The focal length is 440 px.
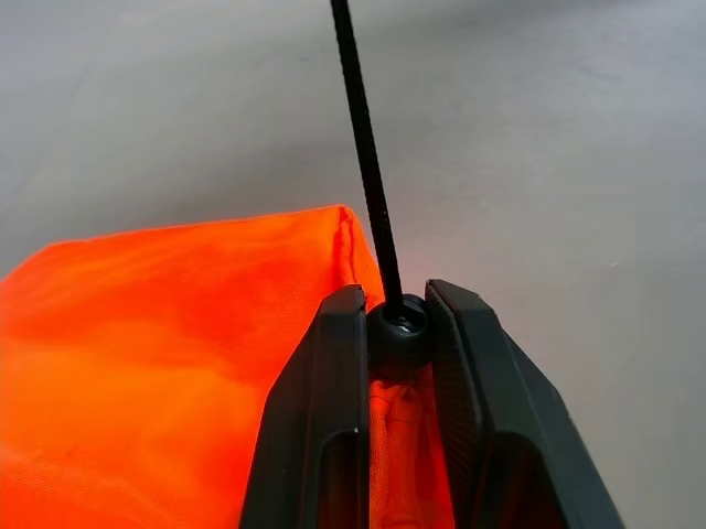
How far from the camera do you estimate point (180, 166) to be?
19.0 cm

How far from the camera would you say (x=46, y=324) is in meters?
0.14

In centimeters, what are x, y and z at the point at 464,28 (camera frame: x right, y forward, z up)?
(5.6, 21.5, 12.1)

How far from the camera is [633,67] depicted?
184 millimetres

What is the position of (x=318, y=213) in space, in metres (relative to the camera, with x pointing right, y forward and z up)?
(-0.011, 0.138, 0.018)

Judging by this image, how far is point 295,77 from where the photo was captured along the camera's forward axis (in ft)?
0.70

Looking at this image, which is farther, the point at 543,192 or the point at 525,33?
the point at 525,33

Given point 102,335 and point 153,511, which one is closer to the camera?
point 153,511

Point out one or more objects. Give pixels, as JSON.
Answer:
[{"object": "small round black cord lock", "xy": [397, 327]}]

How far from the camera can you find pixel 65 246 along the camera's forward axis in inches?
6.35

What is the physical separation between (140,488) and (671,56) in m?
0.25

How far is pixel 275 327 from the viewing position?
122mm

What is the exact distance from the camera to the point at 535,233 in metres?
0.14

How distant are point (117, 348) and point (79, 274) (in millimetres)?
35

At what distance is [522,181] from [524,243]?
28 millimetres

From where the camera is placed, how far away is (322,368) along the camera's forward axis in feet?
0.22

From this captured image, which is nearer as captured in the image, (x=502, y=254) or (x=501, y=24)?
(x=502, y=254)

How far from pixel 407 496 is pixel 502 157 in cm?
12.6
